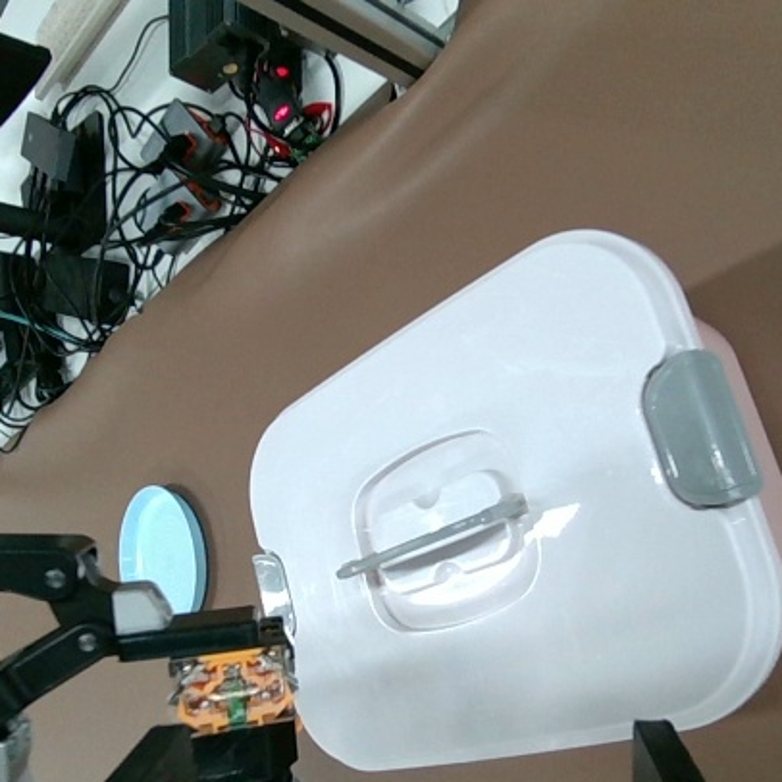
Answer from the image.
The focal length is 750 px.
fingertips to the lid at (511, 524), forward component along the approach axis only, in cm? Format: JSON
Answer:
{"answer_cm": 21.4}
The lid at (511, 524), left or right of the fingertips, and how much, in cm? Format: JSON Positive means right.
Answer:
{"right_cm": 3.7}
